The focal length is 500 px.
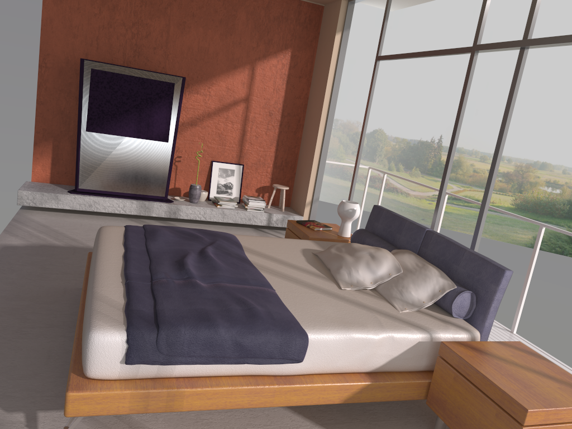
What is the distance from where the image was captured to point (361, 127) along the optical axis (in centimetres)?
2333

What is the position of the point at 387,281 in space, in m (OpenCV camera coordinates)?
(0.69, 0.45, 3.34)

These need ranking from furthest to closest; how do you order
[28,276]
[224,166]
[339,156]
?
1. [339,156]
2. [224,166]
3. [28,276]

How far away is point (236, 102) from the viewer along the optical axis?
6.79 metres

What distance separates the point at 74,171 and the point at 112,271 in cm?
394

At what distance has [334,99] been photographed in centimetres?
659

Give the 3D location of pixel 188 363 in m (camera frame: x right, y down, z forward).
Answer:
(-0.47, 0.71, 2.36)

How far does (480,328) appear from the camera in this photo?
307cm

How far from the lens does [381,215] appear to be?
436 centimetres

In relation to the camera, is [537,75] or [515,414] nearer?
[515,414]

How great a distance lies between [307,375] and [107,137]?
4406mm

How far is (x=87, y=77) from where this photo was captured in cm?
578

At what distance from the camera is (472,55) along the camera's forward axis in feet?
13.3

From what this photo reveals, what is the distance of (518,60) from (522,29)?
19752 mm

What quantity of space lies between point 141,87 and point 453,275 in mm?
4354

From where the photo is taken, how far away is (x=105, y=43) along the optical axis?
6.11 metres

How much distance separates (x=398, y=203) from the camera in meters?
23.2

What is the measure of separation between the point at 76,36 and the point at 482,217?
16.7 ft

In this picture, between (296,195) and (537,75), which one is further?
(537,75)

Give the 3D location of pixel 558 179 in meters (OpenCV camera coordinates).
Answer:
(11.40, -1.48, 20.73)

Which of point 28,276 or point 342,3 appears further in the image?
point 342,3

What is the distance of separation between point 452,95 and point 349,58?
4.95 metres

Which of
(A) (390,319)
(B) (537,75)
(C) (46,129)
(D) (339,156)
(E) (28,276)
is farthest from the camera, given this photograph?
(D) (339,156)
